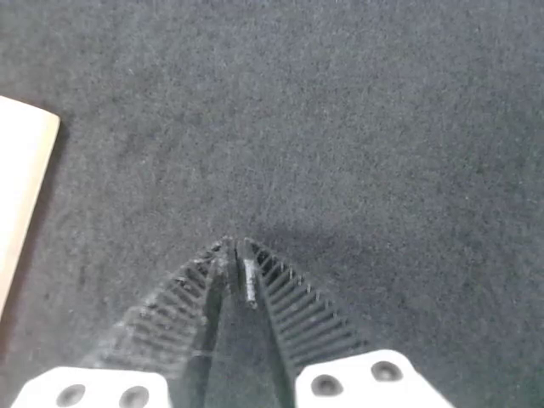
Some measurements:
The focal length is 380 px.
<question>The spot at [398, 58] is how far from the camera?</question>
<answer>Approx. 13.6 centimetres</answer>
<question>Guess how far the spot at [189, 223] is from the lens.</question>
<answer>Approx. 13.2 centimetres</answer>
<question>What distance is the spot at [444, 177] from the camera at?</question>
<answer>Approx. 13.7 centimetres</answer>
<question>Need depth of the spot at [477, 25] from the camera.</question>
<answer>Approx. 13.8 centimetres</answer>
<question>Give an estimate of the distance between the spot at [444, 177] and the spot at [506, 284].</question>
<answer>Approx. 4.4 centimetres</answer>
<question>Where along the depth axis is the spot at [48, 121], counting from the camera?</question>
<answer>Approx. 12.5 centimetres</answer>
